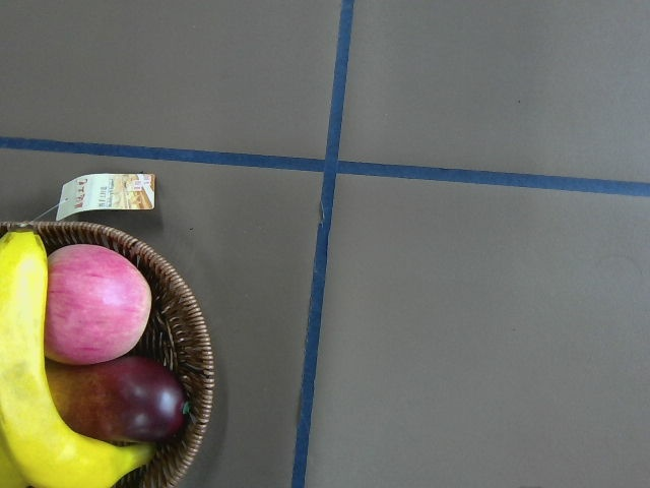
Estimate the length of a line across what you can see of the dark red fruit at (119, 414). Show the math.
Real size ~ 5.9 cm
Edges: (115, 360), (122, 445)
Size in pixels = sqrt((122 - 115)**2 + (445 - 360)**2) = 85 px
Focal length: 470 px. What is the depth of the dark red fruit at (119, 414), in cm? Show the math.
Depth = focal length * real size / size in pixels = 470 * 5.9 / 85 = 32.6 cm
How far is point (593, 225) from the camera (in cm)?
35.2
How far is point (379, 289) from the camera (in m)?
0.369
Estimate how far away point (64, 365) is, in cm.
32.9
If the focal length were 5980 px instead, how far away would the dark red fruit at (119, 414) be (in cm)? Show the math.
Depth = focal length * real size / size in pixels = 5980 * 5.9 / 85 = 415.1 cm
